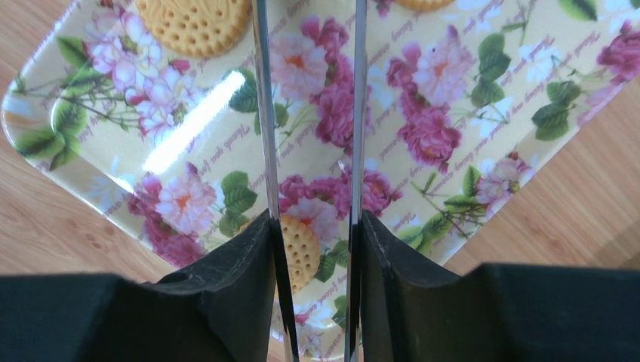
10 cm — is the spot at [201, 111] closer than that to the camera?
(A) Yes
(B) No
B
